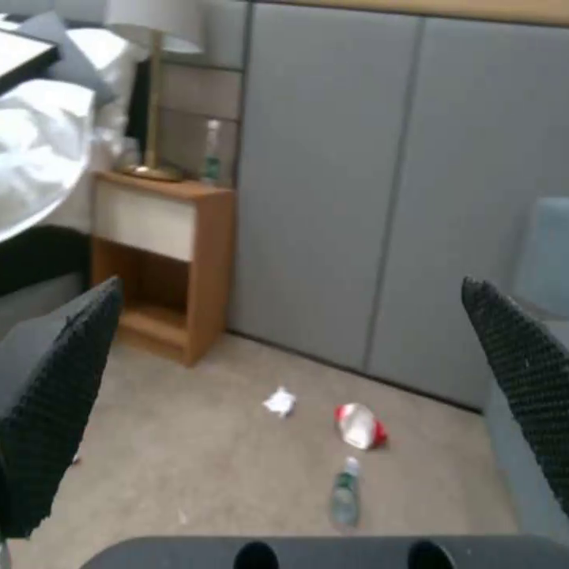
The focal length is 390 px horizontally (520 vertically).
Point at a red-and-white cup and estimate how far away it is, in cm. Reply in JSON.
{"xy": [359, 424], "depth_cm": 104.4}
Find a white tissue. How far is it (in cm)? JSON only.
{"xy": [280, 401], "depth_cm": 115.3}
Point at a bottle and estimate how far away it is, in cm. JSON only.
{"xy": [345, 494], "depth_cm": 81.1}
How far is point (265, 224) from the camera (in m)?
1.393
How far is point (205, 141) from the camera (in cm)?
140.3
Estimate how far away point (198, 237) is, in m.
1.187
